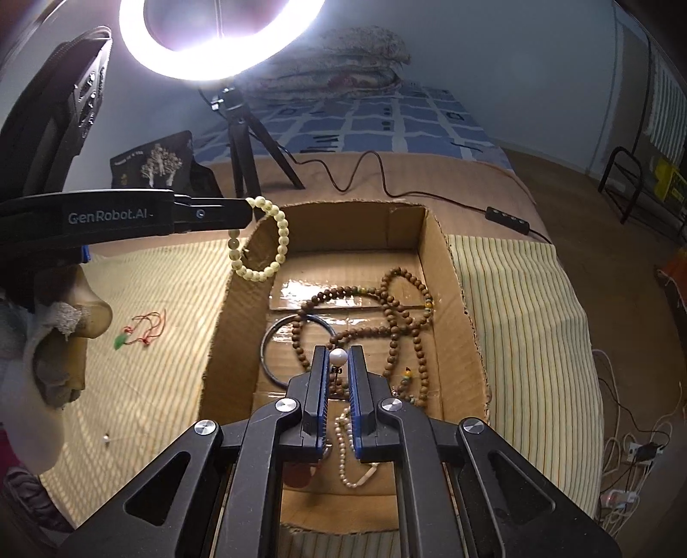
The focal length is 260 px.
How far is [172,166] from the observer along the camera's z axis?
328 millimetres

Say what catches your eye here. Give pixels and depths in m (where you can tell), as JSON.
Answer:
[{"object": "dark bangle", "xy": [275, 344]}, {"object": "bracelet", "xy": [283, 240]}, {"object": "box", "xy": [447, 274], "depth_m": 0.205}, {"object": "tripod", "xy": [245, 141], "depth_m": 0.287}, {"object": "tiny white bead", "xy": [105, 438]}, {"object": "small pearl strand", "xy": [344, 442]}]

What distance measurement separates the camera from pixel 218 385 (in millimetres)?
166

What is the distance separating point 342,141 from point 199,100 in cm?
71.0

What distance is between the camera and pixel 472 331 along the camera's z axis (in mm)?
160

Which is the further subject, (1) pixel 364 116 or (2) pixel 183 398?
(1) pixel 364 116

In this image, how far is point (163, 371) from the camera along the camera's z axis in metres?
0.224

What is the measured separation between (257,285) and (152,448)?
0.667 feet

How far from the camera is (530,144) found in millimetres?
1164

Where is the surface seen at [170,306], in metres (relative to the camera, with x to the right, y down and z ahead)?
(-0.205, 0.026, 0.278)

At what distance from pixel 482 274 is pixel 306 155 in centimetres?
41.2

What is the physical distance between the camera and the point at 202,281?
0.296m

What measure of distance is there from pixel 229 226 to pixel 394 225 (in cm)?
17.6

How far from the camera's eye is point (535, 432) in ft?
0.508

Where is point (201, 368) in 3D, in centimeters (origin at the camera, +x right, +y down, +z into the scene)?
(-13.2, 8.1, 22.4)

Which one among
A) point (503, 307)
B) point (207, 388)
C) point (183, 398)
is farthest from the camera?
point (503, 307)

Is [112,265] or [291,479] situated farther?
[112,265]

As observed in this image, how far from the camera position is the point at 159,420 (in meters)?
0.192
